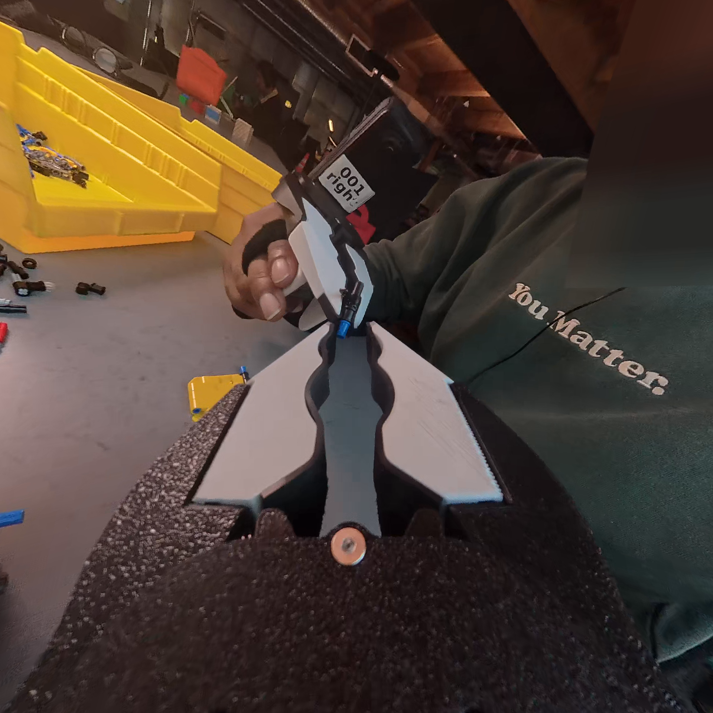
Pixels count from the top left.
Input: Which has the larger distance to the camera, the point at x=660, y=579 or the point at x=560, y=328?
Output: point at x=560, y=328
Input: The point at x=103, y=184 or the point at x=334, y=311, farther from camera?
Output: point at x=103, y=184
Input: Out of the point at x=664, y=464 and the point at x=97, y=325, which one is the farther away?
Output: point at x=97, y=325
